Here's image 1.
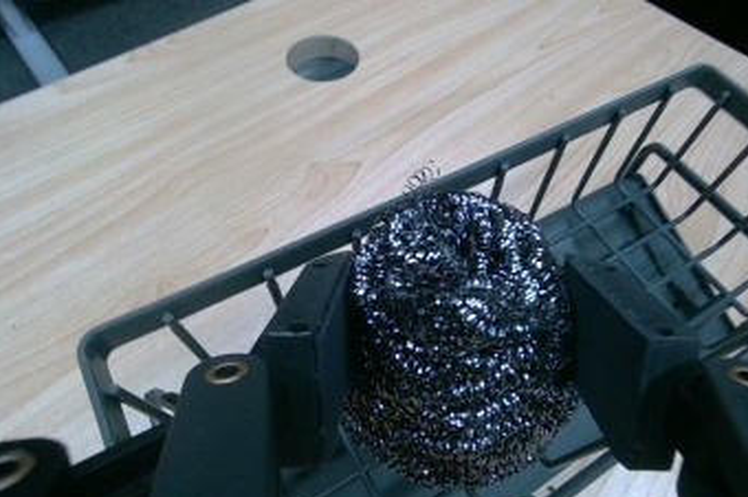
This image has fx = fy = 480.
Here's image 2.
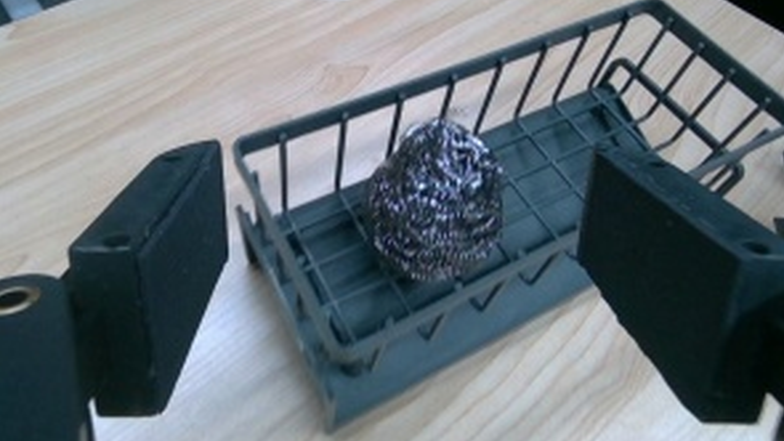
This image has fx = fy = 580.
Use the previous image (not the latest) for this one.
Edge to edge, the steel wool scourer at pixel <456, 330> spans 4 centimeters.
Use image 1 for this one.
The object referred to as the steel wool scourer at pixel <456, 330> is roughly 6 centimeters long.
